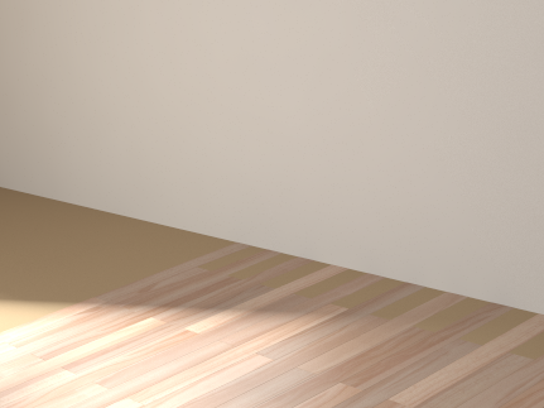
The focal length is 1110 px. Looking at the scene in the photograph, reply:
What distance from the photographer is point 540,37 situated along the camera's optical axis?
3.23 m

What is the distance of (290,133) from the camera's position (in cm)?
410

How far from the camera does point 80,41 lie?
4962mm

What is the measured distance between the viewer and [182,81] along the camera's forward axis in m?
4.49

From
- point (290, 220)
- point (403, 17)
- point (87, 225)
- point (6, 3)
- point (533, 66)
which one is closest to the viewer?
point (533, 66)

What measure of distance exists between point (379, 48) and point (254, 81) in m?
0.65

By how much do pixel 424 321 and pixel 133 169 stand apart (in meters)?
1.80

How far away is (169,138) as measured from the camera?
465 cm

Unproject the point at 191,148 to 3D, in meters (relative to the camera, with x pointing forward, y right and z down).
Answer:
(4.56, -0.33, -0.23)

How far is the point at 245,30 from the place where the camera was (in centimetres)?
414

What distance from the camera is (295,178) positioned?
4.15 meters

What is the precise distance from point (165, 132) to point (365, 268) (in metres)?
1.13

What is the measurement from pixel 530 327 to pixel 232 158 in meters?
1.42

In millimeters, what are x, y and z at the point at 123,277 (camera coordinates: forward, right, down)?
(4232, -559, 269)

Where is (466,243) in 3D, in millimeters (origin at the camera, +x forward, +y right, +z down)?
(3650, 614, 116)

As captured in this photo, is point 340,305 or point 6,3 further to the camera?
point 6,3

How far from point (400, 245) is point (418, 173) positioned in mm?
282

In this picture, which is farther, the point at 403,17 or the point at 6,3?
the point at 6,3

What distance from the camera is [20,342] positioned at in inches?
146

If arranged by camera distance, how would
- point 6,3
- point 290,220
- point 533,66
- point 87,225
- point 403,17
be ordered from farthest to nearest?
point 6,3 → point 87,225 → point 290,220 → point 403,17 → point 533,66

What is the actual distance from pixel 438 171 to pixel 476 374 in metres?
0.74

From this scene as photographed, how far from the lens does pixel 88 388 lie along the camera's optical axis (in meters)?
3.31

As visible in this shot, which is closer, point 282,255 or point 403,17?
point 403,17
